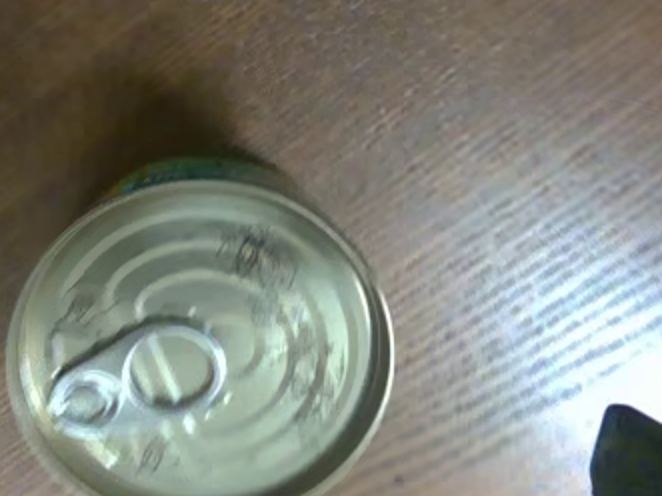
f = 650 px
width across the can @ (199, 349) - 7 centimetres
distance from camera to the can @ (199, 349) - 13 centimetres
